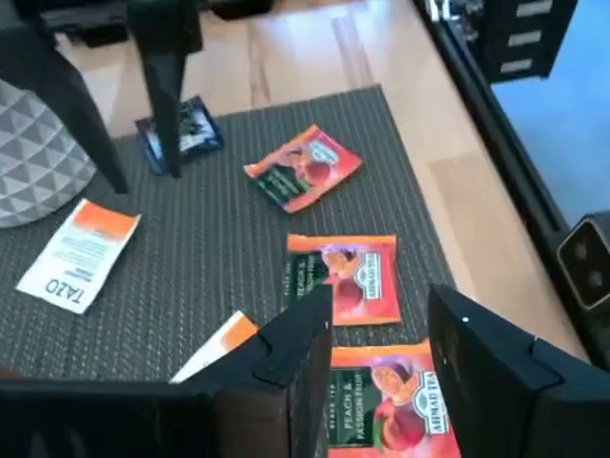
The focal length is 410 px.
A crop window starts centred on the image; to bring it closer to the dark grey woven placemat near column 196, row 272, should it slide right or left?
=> Left
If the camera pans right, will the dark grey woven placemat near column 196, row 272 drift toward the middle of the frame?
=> No
